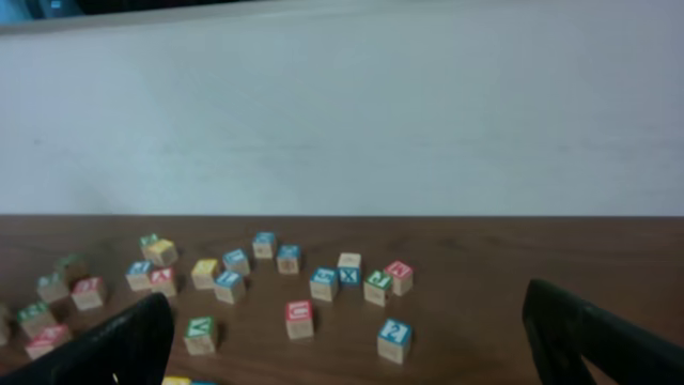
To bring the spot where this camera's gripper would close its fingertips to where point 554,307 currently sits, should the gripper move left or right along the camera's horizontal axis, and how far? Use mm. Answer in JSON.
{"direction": "right", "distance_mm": 51}

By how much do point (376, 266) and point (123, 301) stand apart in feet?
1.233

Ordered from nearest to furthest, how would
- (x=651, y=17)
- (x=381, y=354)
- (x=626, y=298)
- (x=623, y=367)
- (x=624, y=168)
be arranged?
(x=623, y=367) < (x=381, y=354) < (x=626, y=298) < (x=651, y=17) < (x=624, y=168)

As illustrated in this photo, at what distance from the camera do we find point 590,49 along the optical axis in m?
0.502

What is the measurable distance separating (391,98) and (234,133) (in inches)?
11.18

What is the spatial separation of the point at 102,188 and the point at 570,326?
2.756 feet

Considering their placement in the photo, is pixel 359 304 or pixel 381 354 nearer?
pixel 381 354

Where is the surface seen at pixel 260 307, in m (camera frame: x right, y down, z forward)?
(-0.107, 0.159, 0.472)

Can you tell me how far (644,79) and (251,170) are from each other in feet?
2.130

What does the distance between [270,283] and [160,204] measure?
354 mm

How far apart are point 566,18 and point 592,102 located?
13.5cm

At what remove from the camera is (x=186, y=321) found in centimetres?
45.9

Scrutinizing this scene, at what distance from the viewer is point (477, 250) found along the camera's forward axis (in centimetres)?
55.1

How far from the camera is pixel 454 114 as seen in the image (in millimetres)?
566

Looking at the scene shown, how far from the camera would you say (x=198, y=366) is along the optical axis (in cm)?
39.7

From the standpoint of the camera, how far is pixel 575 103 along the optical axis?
537 millimetres

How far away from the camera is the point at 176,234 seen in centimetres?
65.1

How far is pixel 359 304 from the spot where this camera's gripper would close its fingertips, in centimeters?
39.0

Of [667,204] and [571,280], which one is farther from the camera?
[667,204]

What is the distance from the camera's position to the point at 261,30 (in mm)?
542

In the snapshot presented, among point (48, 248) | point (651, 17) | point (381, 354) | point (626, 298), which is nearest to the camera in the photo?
point (381, 354)

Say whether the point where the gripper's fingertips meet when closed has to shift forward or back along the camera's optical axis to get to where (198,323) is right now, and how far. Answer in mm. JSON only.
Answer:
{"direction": "forward", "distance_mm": 320}

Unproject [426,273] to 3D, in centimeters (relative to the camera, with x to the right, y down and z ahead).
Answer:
(13.1, 12.2, 51.3)

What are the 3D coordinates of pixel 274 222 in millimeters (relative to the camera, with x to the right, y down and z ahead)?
(-124, 62, 668)

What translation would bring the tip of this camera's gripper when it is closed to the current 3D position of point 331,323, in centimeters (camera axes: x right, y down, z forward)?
(-0.8, 13.3, 34.4)

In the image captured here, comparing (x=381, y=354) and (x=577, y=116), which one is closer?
(x=381, y=354)

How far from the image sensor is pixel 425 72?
543 millimetres
